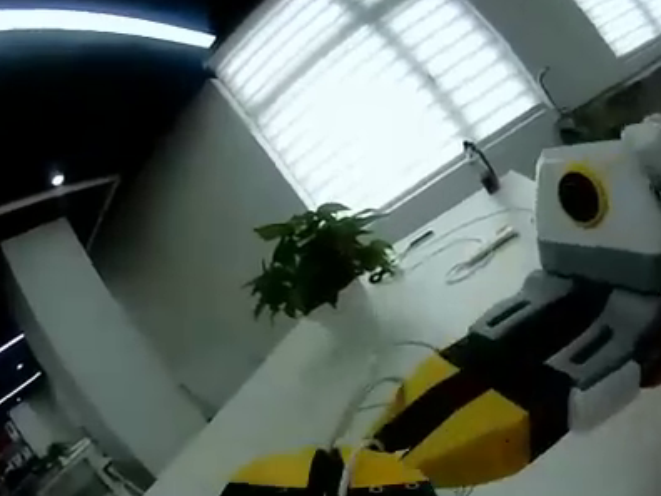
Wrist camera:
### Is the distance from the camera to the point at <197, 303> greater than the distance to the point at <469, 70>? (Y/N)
Y

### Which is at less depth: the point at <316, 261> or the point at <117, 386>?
the point at <316, 261>

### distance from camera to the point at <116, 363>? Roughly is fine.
~7 feet

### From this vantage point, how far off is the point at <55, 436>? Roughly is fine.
~12 feet

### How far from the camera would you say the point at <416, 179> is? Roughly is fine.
~8 feet

